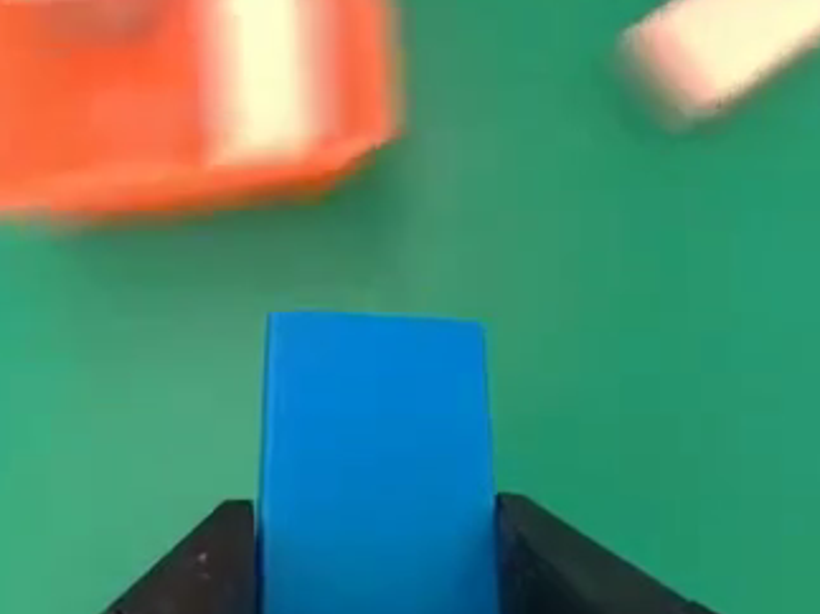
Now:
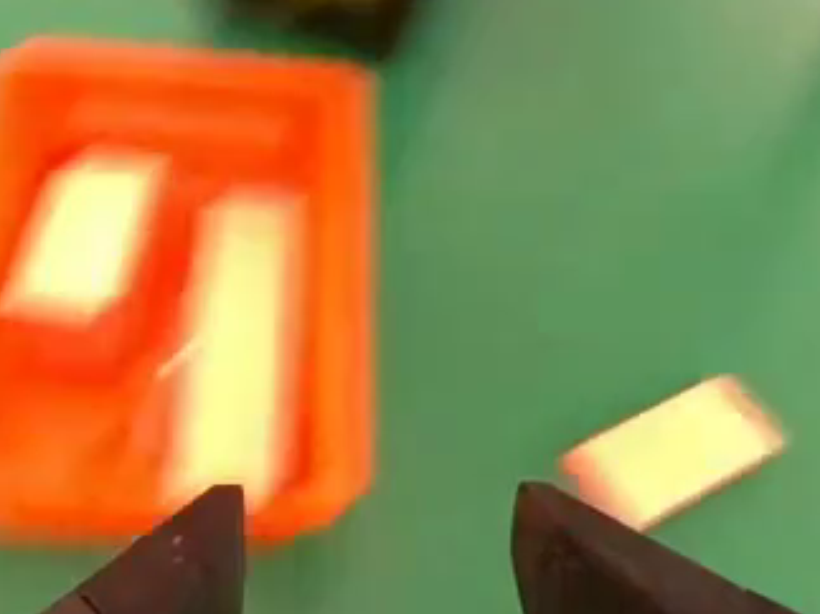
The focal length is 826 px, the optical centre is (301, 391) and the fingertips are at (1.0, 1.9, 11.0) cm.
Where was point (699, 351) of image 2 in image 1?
out of view
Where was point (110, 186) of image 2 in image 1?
out of view
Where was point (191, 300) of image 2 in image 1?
out of view
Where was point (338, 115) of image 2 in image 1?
out of view
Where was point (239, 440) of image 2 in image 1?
[272, 96]
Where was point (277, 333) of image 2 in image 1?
out of view
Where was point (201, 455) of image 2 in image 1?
[241, 122]
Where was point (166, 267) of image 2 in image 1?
out of view
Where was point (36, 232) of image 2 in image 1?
out of view
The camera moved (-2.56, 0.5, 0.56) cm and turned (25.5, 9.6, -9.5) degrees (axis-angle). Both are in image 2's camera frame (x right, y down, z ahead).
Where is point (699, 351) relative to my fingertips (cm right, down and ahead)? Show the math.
Match in image 1: out of view, so can't triangulate
Depth by eye ≈ 28.9 cm
Right of the camera = (x − centre x) × depth ÷ focal length = (699 − 301) × 28.9 ÷ 826 = 13.9 cm
Down from the camera = (y − centre y) × depth ÷ focal length = (351 − 391) × 28.9 ÷ 826 = -1.4 cm
From the fingertips = (right, down, depth) − fingertips = (13.9, -1.4, 28.9) − (1.0, 1.9, 11.0) = (12.9, -3.3, 17.9) cm
Would closing now pinch that exact spot? no
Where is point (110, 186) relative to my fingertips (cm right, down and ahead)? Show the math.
Match in image 1: out of view, so can't triangulate
Depth by eye ≈ 26.3 cm
Right of the camera = (x − centre x) × depth ÷ focal length = (110 − 301) × 26.3 ÷ 826 = -6.1 cm
Down from the camera = (y − centre y) × depth ÷ focal length = (186 − 391) × 26.3 ÷ 826 = -6.5 cm
From the fingertips = (right, down, depth) − fingertips = (-6.1, -6.5, 26.3) − (1.0, 1.9, 11.0) = (-7.1, -8.4, 15.3) cm
Would closing now pinch that exact spot? no
